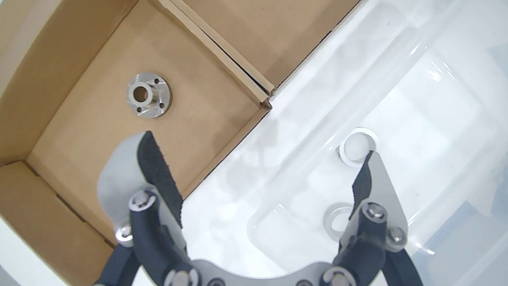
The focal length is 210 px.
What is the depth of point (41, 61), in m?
0.217
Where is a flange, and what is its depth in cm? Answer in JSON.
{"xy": [147, 94], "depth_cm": 25.2}
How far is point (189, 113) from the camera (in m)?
0.261
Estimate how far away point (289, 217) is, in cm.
27.1
